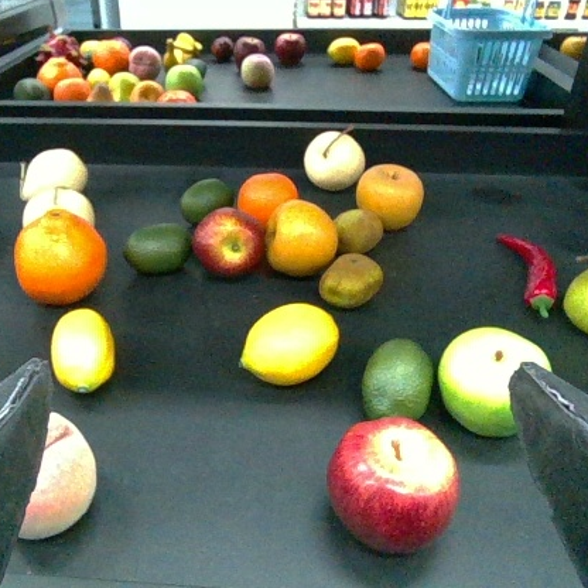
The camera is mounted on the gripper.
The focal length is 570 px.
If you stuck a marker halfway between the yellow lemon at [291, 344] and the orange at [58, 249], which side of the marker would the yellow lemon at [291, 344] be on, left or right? right
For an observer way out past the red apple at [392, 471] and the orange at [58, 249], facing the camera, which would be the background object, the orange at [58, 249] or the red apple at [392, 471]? the red apple
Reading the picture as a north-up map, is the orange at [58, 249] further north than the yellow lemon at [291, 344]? yes
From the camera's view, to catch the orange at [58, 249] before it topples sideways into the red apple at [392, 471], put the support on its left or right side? right
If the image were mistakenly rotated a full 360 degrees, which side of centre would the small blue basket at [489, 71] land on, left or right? right
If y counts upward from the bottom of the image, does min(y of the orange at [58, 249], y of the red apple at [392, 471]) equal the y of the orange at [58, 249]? no
